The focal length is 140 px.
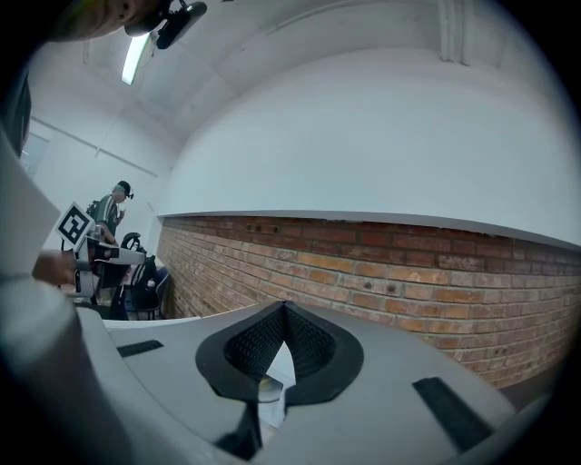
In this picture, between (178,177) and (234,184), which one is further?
(178,177)

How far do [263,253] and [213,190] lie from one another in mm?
581

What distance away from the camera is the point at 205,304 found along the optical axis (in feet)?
2.802

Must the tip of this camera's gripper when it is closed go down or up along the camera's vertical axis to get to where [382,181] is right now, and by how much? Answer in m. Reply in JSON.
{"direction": "up", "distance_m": 0.217}

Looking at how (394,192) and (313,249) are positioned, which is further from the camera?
(313,249)

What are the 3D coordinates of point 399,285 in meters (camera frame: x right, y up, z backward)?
(0.395, -0.190, -0.392)

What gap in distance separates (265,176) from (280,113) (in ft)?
1.748

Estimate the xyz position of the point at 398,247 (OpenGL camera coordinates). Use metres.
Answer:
(0.402, -0.056, -0.425)

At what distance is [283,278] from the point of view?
2.022 ft

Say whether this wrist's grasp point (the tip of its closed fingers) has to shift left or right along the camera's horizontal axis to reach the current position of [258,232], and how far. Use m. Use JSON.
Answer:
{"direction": "left", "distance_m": 0.162}

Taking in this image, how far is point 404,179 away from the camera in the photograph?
0.343m

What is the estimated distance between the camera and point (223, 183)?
0.817m

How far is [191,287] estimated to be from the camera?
39.41 inches

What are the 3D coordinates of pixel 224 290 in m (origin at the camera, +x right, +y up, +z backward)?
(-0.403, -0.366, -0.786)

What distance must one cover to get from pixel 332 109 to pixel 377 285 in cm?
83.5

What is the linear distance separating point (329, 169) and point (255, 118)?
0.875m

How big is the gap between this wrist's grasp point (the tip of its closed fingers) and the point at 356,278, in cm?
46.8

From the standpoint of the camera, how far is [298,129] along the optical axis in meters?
0.615

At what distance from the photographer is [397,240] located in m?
0.432

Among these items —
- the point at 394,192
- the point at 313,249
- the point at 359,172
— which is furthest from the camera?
the point at 313,249

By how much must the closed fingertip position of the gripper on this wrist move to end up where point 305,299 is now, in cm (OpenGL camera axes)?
(7.9, -23.1, -43.8)

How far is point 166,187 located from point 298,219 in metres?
2.662

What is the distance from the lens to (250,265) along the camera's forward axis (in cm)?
73.1

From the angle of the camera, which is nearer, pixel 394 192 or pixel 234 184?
pixel 394 192

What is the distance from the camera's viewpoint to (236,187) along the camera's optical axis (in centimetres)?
72.9

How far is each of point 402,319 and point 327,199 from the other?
1.675 feet

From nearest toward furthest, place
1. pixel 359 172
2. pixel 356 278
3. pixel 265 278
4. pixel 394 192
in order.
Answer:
pixel 394 192 < pixel 359 172 < pixel 356 278 < pixel 265 278
